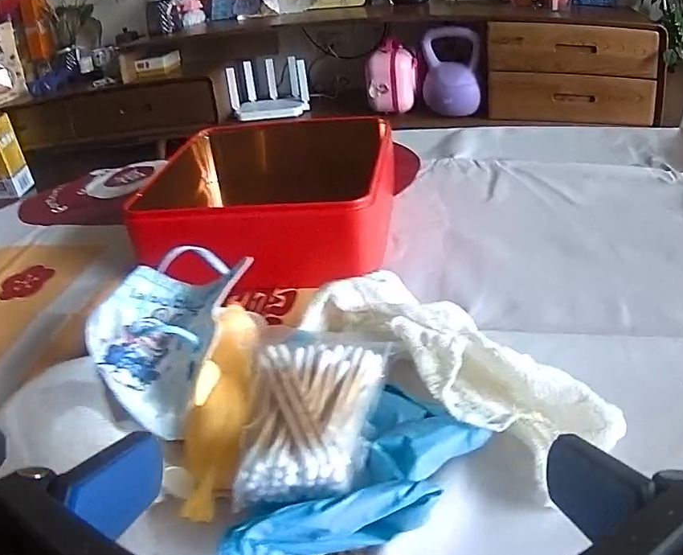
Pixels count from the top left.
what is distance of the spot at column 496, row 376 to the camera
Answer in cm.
About 26.4 centimeters
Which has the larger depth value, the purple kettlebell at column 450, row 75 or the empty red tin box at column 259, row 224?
The purple kettlebell
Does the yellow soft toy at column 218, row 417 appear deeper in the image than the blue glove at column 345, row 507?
Yes
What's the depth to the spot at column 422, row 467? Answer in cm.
About 22.8 centimeters
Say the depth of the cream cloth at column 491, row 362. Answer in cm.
About 26.7 centimeters
